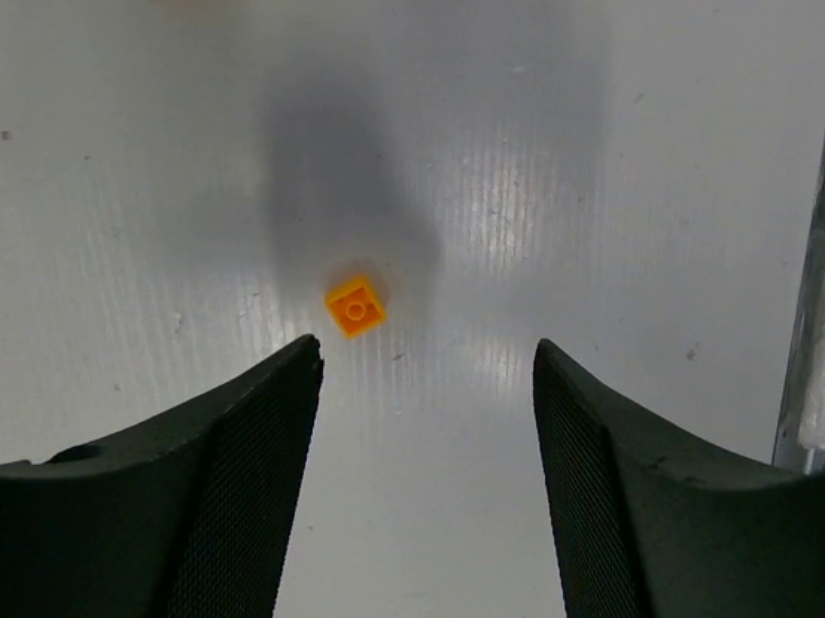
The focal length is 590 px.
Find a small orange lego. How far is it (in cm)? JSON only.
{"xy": [355, 307], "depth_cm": 20.0}
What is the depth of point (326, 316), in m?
0.206
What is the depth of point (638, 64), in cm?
19.8
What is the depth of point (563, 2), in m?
0.188
